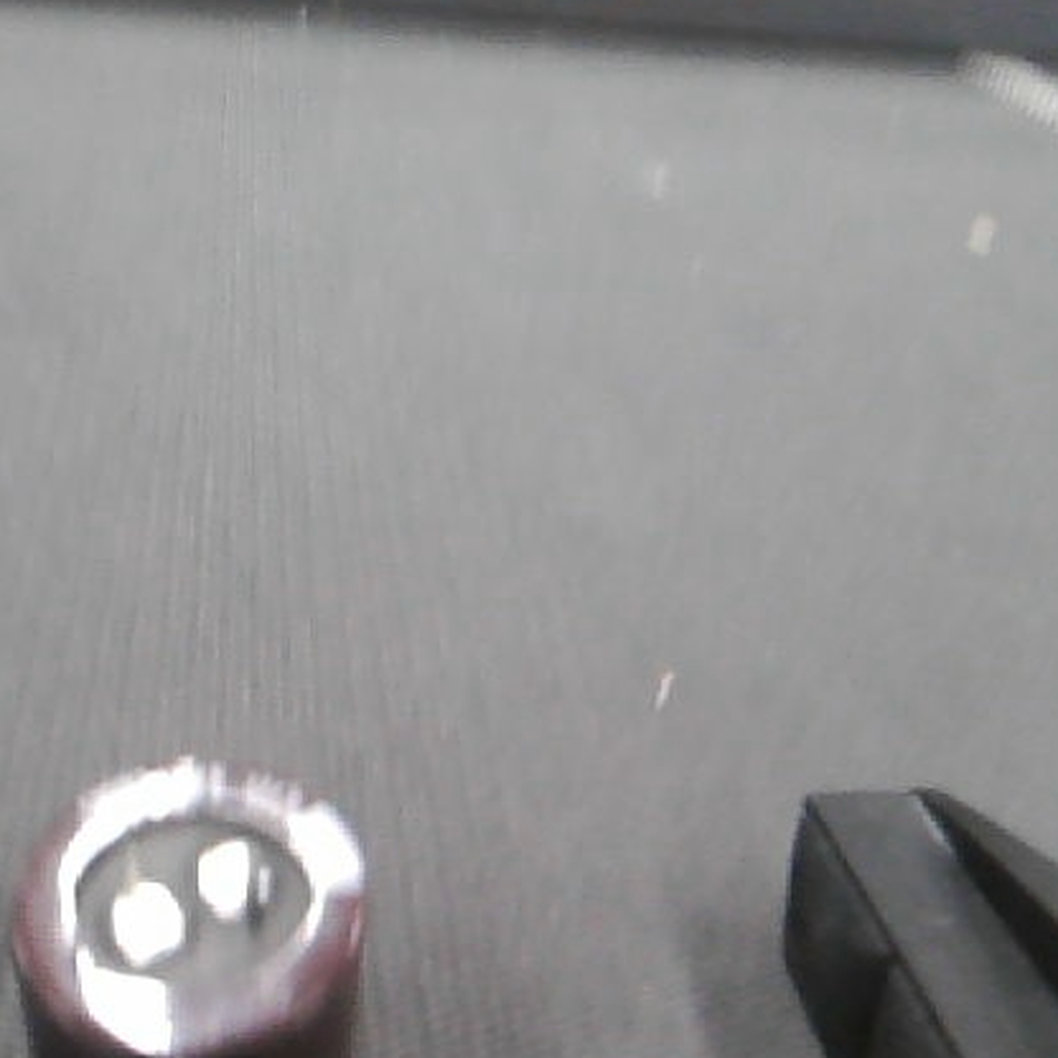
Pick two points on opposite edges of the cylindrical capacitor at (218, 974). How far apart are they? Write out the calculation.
Actual span ≈ 2.5 cm
Opposite edges: (19, 974), (357, 974)
Apparent span = 357 - 19 = 338 px
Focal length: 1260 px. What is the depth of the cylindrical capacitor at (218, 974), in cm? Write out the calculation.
Distance from the camera = focal length × actual span / apparent span = 1260 × 2.5 / 338 = 9.3 cm
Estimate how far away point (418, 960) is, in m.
0.158
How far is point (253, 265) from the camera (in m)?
0.322
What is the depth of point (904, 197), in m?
0.436
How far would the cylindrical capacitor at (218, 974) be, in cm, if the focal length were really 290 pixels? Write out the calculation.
Distance from the camera = focal length × actual span / apparent span = 290 × 2.5 / 338 = 2.1 cm
